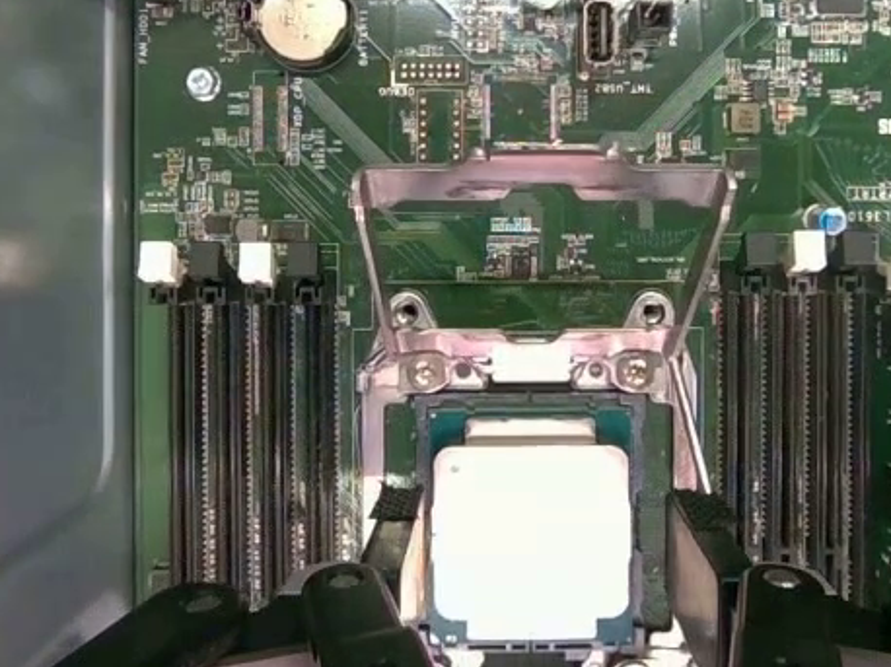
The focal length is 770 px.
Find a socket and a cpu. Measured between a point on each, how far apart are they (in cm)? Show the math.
Socket: pixel (528, 401), depth ≈ 17.3 cm
Cpu: pixel (534, 541), depth ≈ 17.0 cm
Offset across the image ≈ 3.1 cm
Depth offset = 17.3 - 17.0 = 0.3 cm
Straight-line distance = √(offset across the image² + depth offset²) = √(3.1² + 0.3²) = 3.1 cm
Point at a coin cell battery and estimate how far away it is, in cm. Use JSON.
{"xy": [302, 16], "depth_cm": 17.2}
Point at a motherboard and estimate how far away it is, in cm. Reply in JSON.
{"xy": [816, 96], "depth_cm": 18.0}
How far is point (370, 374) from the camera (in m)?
0.176
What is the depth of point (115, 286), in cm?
17.2
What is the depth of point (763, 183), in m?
0.179
